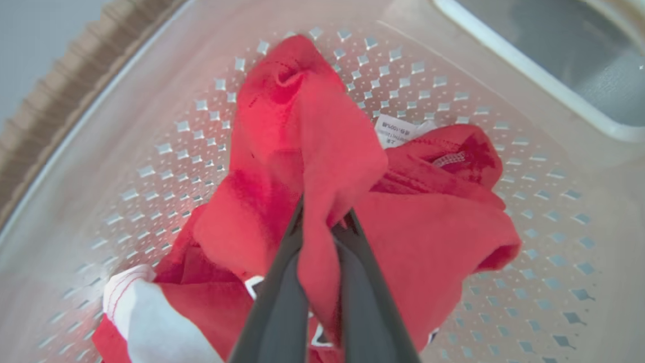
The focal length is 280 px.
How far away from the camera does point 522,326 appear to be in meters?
0.154

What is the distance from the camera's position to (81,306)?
0.129 m

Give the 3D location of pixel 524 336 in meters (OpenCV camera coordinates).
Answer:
(0.112, 0.086, 0.151)

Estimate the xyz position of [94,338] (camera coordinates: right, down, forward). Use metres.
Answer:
(-0.120, 0.083, 0.138)

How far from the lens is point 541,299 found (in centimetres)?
15.1

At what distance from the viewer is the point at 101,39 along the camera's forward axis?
0.077 metres

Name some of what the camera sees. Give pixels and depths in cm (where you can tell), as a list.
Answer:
- clothing (304,131)
- basket wall (192,131): 13.2 cm

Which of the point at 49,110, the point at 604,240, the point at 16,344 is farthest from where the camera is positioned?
the point at 604,240

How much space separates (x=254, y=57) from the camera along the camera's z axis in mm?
129

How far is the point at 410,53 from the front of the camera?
12.6 centimetres

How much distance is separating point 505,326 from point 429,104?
137 millimetres

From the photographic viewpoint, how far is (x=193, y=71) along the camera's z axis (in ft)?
0.366

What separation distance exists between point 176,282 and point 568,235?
21.2cm

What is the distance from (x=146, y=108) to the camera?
0.104 m

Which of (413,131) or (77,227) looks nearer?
(77,227)

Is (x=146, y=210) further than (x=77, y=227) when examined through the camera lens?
Yes

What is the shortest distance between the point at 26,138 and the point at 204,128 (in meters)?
0.069

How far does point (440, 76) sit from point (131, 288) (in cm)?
18.2
